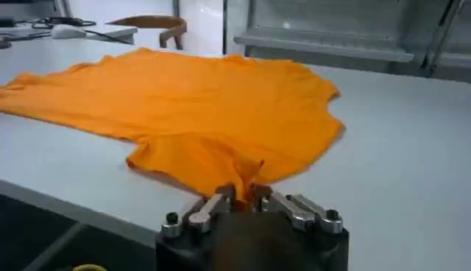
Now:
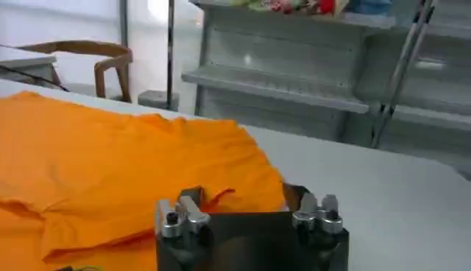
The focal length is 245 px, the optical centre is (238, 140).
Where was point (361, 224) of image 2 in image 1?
[387, 108]
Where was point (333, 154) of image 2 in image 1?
[371, 79]
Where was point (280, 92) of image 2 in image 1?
[325, 47]
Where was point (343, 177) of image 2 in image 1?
[377, 89]
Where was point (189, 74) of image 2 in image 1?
[241, 36]
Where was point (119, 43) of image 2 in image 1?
[174, 16]
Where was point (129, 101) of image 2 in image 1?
hidden
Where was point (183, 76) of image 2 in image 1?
[236, 38]
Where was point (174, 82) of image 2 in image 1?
[228, 44]
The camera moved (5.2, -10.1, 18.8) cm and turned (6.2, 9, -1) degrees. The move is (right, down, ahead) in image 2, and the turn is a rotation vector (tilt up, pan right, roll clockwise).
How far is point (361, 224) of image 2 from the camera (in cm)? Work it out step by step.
Same point in image 1: (387, 108)
Lens distortion: small
Without the rotation = (387, 108) rotated by (-6.2, -9, 1) degrees = (338, 138)
Parallax in y = 138 − 224 = -86 px
Pixels from centre = 138 − 140 = -2 px
Depth = (focal length × move down − pixels from centre × move ahead) / parallax = (245 × (-10.1) − (-2) × 18.8) / (-86) = (-2474.5 − (-37.6)) / (-86) = -2436.9 / (-86) = 28.3 cm
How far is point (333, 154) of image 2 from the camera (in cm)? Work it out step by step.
Same point in image 1: (371, 79)
Lens distortion: small
Without the rotation = (371, 79) rotated by (-6.2, -9, 1) degrees = (323, 111)
Parallax in y = 111 − 154 = -43 px
Pixels from centre = 111 − 140 = -29 px
Depth = (focal length × move down − pixels from centre × move ahead) / parallax = (245 × (-10.1) − (-29) × 18.8) / (-43) = (-2474.5 − (-545.2)) / (-43) = -1929.3 / (-43) = 44.9 cm
